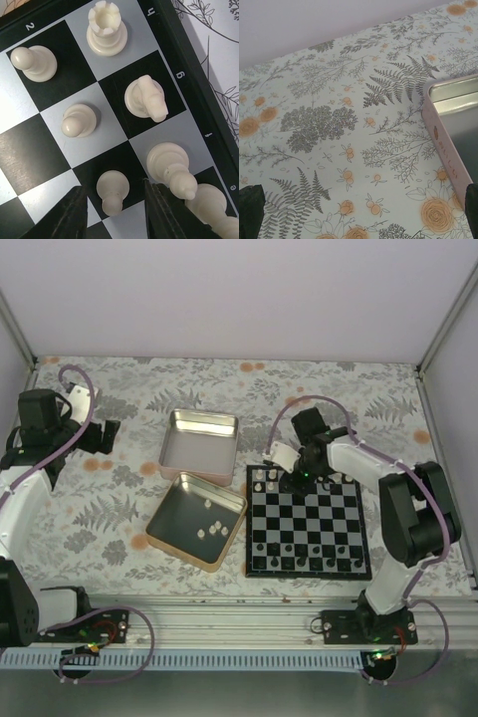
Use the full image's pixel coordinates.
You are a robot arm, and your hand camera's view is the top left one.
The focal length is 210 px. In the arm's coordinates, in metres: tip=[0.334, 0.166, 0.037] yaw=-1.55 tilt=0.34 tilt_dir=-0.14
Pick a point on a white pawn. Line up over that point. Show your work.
White pawn: pixel (113, 188)
Going straight down, the gripper lands at: (120, 197)
Offset right in the image ≈ -0.004 m
Offset up in the image ≈ 0.001 m
Image right, in the arm's axes = (cos(yaw), sin(yaw)) = (cos(-1.55), sin(-1.55)) = (0.021, -1.000)
Image up, in the arm's axes = (-sin(yaw), cos(yaw)) = (1.000, 0.021)
Move = offset right · image right + offset up · image up = -0.004 · (0.021, -1.000) + 0.001 · (1.000, 0.021) = (0.001, 0.004) m
Goal = tip + move = (0.334, 0.166) + (0.001, 0.004) = (0.335, 0.170) m
Distance to move = √(0.001² + 0.004²) = 0.004 m
Lined up before the move (within 0.02 m)? 0.004 < 0.02, so yes
